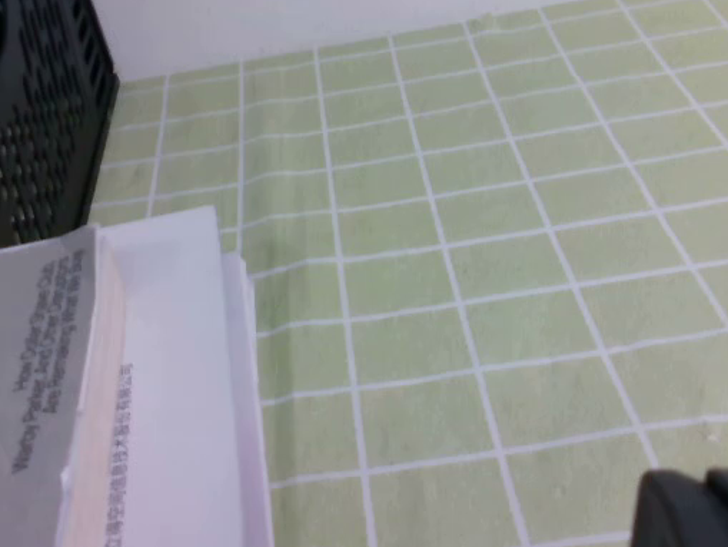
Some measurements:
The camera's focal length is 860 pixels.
Report the depth value at the surface at <76, 102>. Report lengths in m. Round it. Digits only. 0.46
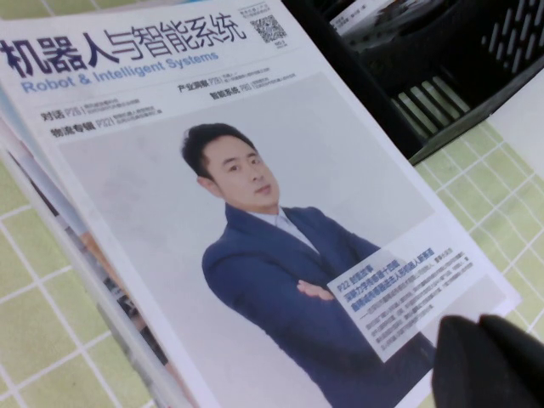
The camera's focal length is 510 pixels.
Report the depth value at the book near <256, 213>. Report lengths in m. Round it. Digits only. 0.28
